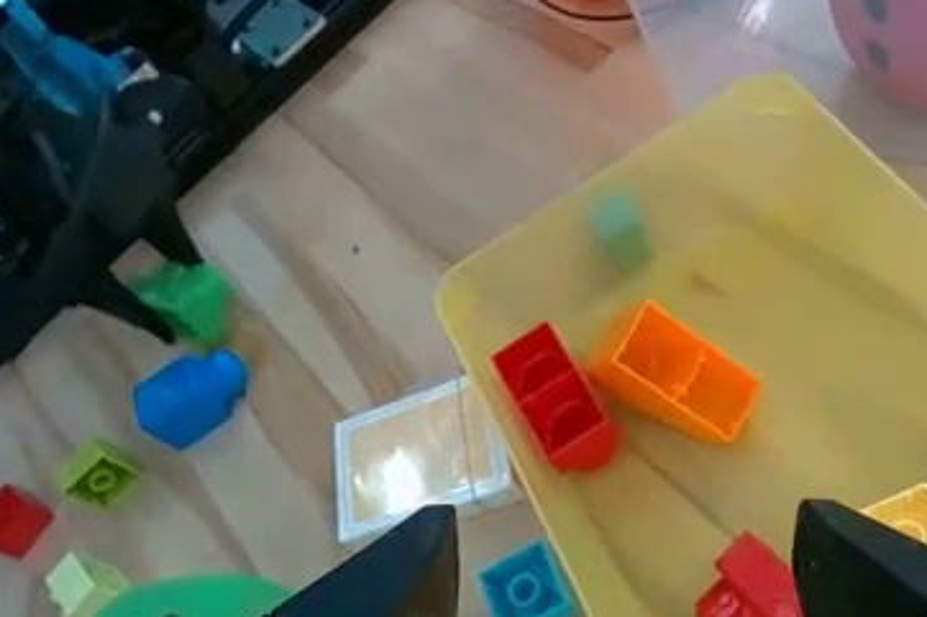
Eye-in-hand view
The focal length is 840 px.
Looking from the camera, where would a wedge on the red block at (14, 518) stop it from drifting sideways into the green block at (185, 293), left or right?
[1] left
[2] right
[2]
If the gripper were lined up over the green block at (185, 293) but meant to reach the orange block at (661, 369), which way should it shift in the image, right or left?
[1] left
[2] right
[2]
To bring the red block at (14, 518) to the middle of the view, should the image content be dragged left or right?
[1] right
[2] left
[1]
